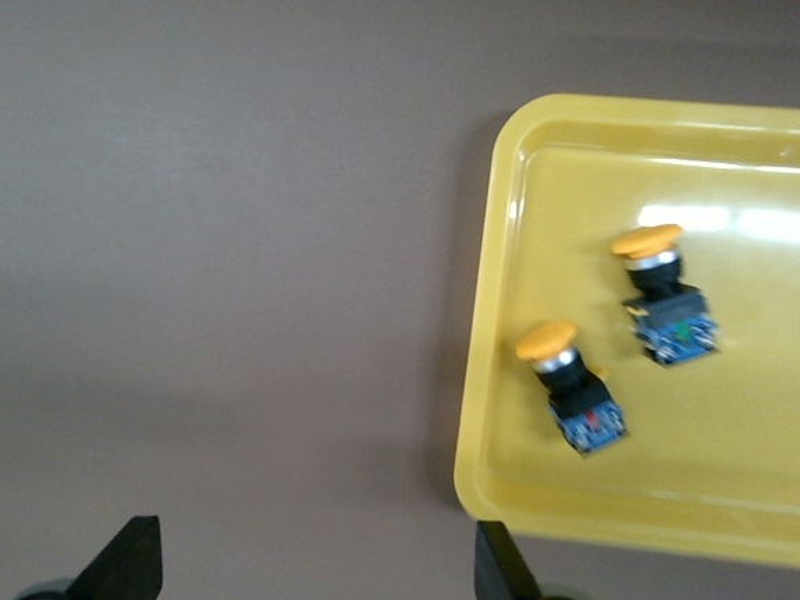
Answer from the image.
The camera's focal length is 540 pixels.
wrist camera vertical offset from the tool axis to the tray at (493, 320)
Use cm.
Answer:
5.1 cm up
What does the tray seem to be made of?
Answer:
The tray looks like it is made of glossy plastic.
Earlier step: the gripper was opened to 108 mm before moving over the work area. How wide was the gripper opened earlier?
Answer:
108 mm
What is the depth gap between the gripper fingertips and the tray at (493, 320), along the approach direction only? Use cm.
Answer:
15.8 cm
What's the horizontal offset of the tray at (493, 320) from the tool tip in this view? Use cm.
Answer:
9.1 cm to the right
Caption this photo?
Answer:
Two push-button switches with orange caps lie in a yellow tray on a grey surface.
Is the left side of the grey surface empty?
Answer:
Yes, apart from the gripper
